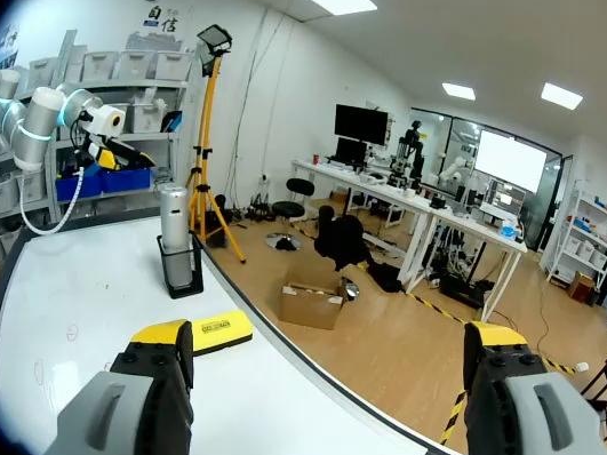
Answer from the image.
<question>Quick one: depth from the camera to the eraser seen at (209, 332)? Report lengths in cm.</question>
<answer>31.4 cm</answer>
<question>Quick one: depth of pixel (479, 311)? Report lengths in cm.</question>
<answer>161.9 cm</answer>
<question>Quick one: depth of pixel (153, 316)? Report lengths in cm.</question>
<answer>33.8 cm</answer>
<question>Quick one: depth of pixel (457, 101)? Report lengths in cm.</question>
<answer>383.7 cm</answer>
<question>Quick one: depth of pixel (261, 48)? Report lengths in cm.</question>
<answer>224.7 cm</answer>
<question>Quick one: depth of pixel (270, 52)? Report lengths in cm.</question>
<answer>234.2 cm</answer>
